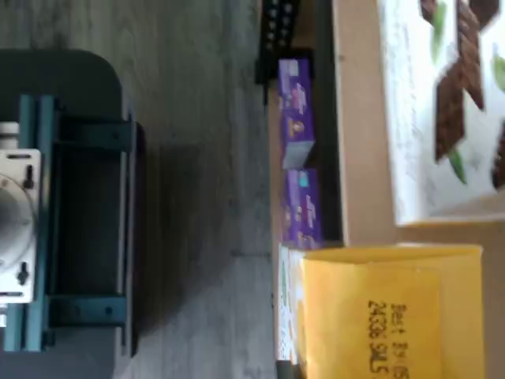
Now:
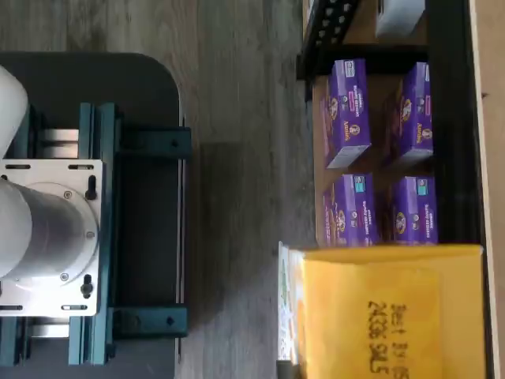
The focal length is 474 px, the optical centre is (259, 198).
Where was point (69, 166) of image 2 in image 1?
[7, 156]
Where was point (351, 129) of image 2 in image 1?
[295, 126]
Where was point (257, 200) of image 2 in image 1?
[216, 201]
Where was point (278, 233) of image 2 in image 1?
[237, 234]
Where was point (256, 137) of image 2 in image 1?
[215, 140]
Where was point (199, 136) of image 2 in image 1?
[159, 139]
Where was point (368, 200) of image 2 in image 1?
[313, 195]
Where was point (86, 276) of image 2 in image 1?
[22, 264]
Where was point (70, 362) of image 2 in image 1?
[6, 349]
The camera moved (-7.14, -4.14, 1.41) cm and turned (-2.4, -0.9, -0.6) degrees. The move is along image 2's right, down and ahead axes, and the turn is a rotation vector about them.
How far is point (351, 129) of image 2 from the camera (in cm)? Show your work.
In image 1: (295, 126)
Lens distortion: small
Without the rotation = (295, 126) rotated by (2.4, 0.9, 0.6) degrees = (304, 106)
Shift in x = 304 - 351 = -47 px
Pixels from centre = 304 - 259 = 45 px
Depth = (focal length · move right - pixels from centre · move ahead) / shift = (474 · (-7.14) - 45 · 1.41) / (-47) = (-3384.36 - 63.45) / (-47) = -3447.81 / (-47) = 73.4 cm
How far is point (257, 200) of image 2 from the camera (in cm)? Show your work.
In image 1: (216, 201)
Lens distortion: small
Without the rotation = (216, 201) rotated by (2.4, 0.9, 0.6) degrees = (224, 181)
Shift in x = 224 - 257 = -33 px
Pixels from centre = 224 - 259 = -35 px
Depth = (focal length · move right - pixels from centre · move ahead) / shift = (474 · (-7.14) - (-35) · 1.41) / (-33) = (-3384.36 - (-49.35)) / (-33) = -3335.01 / (-33) = 101.1 cm
